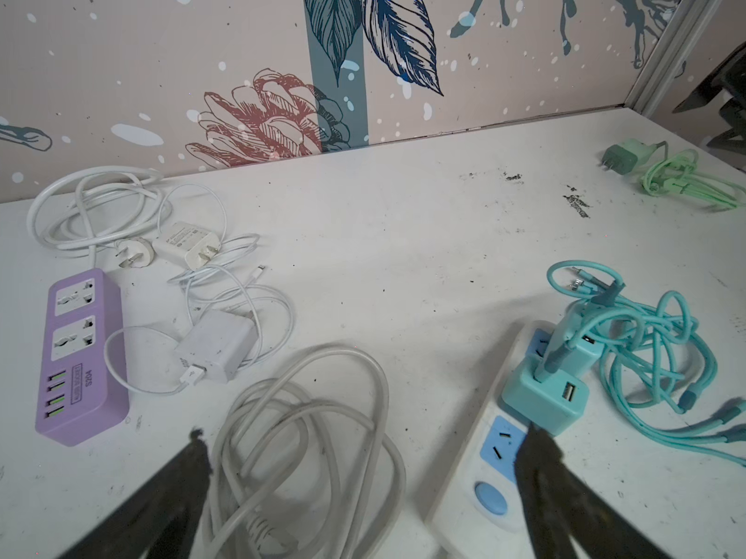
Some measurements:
Query: Sweeping your gaze from the left side of the picture, which of the purple power strip near (78, 357) or the white power strip near (489, 465) would you notice earlier?
A. the white power strip
B. the purple power strip
Result: B. the purple power strip
Query: If this image had been mistakenly mirrored left-to-right, on which side of the purple power strip near (78, 357) would the white power strip near (489, 465) appear, right or left?
A. right
B. left
Result: B. left
